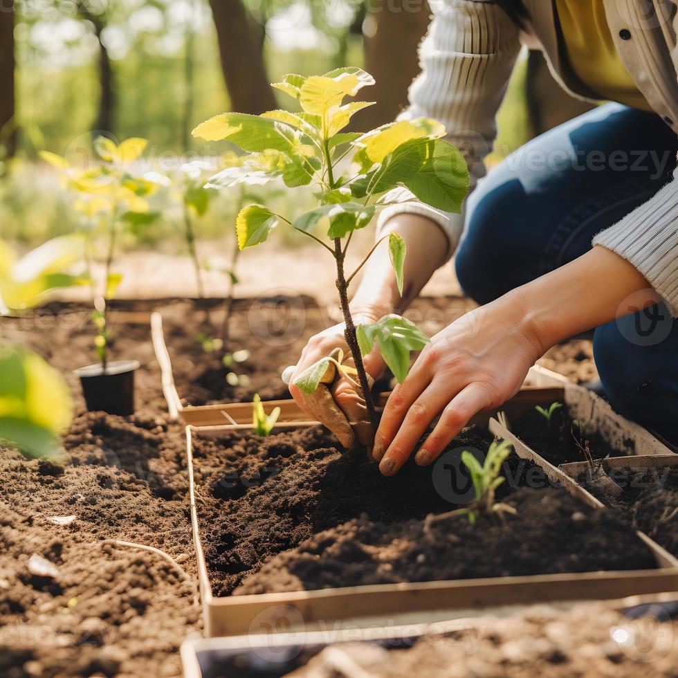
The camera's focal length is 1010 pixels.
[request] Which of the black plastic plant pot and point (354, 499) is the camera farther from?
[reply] black plastic plant pot
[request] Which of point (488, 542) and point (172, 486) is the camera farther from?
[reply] point (172, 486)
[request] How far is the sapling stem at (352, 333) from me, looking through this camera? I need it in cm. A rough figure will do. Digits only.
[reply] 113
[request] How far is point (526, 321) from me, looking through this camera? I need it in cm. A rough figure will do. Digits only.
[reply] 117
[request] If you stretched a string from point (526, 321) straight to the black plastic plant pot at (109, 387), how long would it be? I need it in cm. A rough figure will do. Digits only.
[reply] 69
